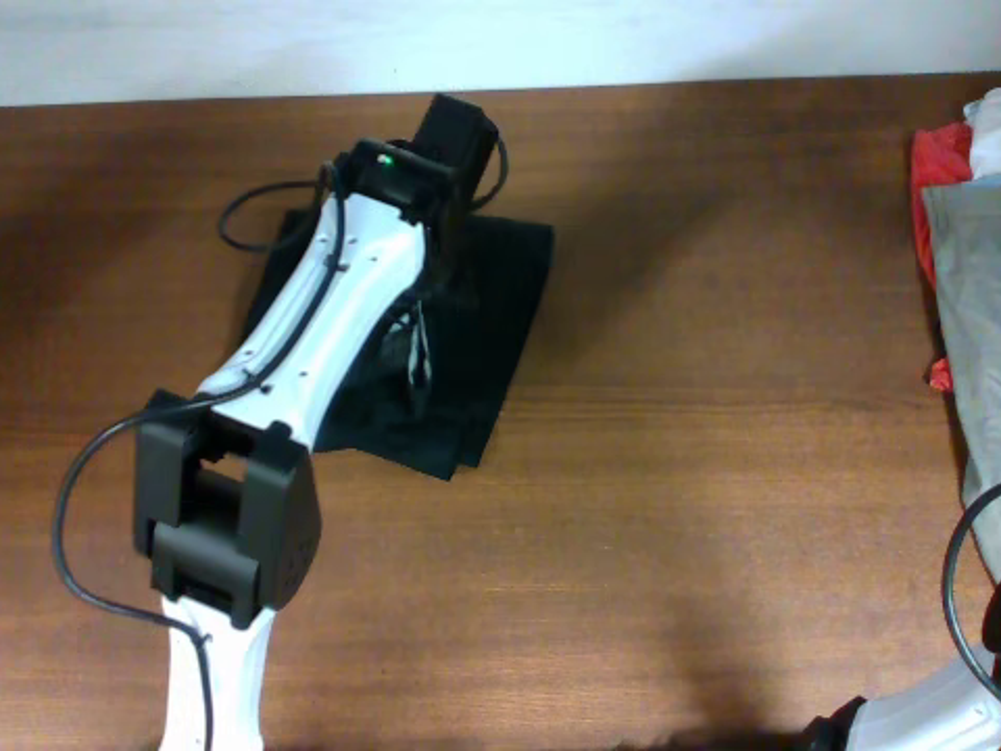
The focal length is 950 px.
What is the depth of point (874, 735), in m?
0.66
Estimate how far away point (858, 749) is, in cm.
66.5
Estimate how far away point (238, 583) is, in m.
0.53
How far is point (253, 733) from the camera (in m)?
0.67
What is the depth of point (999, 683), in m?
0.52
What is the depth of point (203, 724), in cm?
61.5
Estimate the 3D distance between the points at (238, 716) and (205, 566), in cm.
15.3
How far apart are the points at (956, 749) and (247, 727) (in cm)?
46.1
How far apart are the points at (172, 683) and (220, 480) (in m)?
0.15
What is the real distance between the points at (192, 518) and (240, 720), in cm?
18.2
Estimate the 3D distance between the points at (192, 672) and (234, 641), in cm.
5.1
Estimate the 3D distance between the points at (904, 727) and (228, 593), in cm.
44.2
